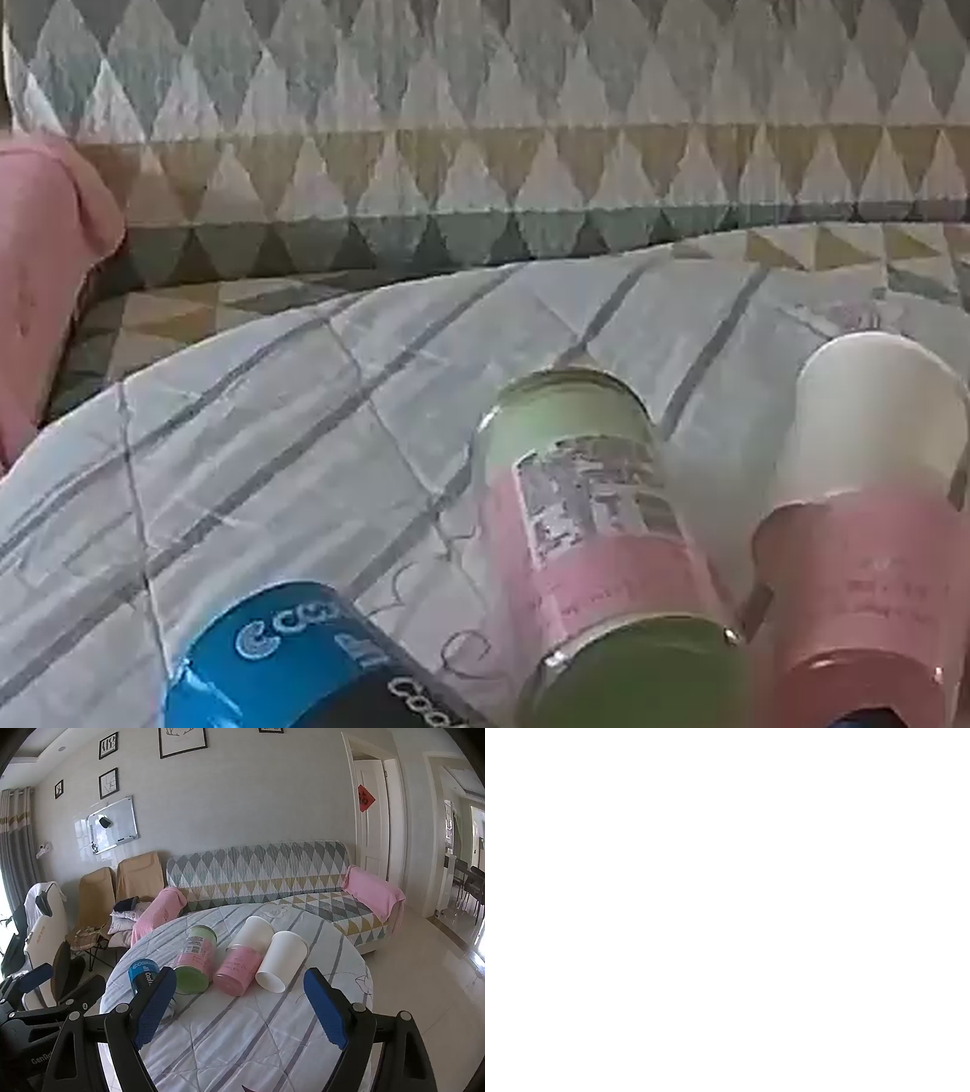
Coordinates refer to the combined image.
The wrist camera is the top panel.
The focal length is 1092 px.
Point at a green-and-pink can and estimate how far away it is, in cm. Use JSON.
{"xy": [610, 585], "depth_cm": 27.5}
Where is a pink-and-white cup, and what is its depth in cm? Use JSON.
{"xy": [875, 549], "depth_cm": 28.9}
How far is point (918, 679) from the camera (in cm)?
26.1
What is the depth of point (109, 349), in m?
1.257
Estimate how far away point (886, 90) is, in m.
1.410
